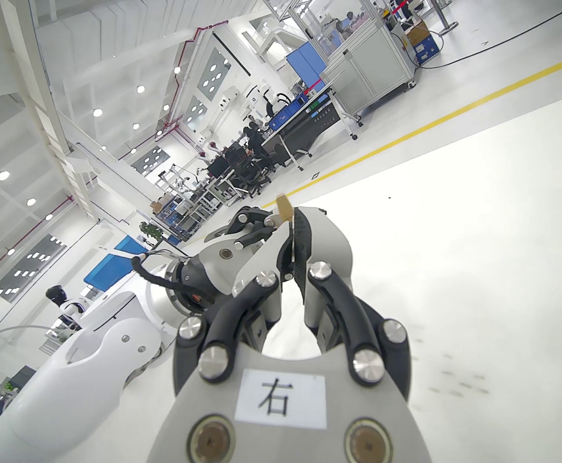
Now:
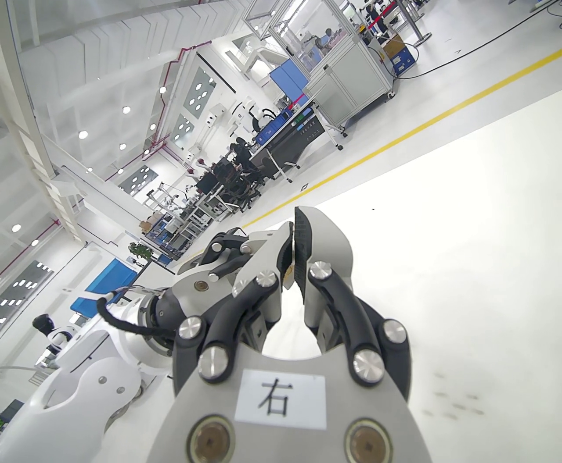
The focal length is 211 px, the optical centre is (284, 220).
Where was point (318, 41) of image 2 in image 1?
[339, 25]
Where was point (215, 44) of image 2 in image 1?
[232, 24]
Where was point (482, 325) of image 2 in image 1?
[493, 311]
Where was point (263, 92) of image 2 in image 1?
[278, 76]
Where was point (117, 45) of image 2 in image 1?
[133, 23]
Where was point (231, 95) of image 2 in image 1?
[245, 78]
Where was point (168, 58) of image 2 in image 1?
[184, 37]
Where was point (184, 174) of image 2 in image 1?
[195, 157]
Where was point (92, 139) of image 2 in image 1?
[106, 117]
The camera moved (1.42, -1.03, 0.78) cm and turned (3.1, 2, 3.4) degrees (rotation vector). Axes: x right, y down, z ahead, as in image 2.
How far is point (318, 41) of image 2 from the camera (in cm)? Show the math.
Match in image 1: (339, 25)
Lens distortion: too large to triangulate
Estimated depth ≈ 264.4 cm
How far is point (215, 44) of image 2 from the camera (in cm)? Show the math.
Match in image 1: (232, 24)
Lens distortion: too large to triangulate
Estimated depth ≈ 507.5 cm
